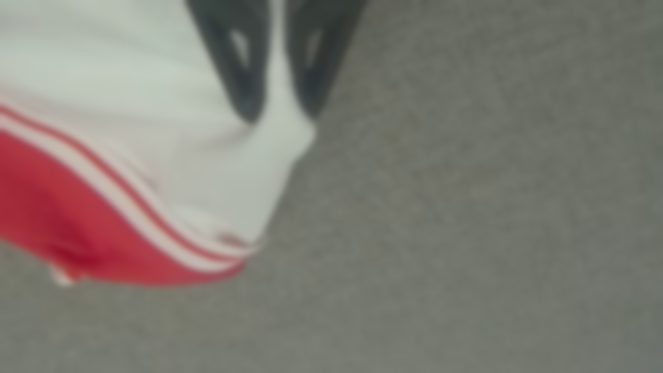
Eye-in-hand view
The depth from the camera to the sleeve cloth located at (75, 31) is 0.126m.
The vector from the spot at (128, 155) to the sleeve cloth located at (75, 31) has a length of 0.041m.
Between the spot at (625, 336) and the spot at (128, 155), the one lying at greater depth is the spot at (625, 336).
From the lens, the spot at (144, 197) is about 0.161m away.
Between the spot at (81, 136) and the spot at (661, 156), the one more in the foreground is the spot at (81, 136).
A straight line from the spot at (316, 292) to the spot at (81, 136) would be 0.110m long.
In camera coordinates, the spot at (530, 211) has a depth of 0.199m.
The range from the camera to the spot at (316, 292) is 0.226m.
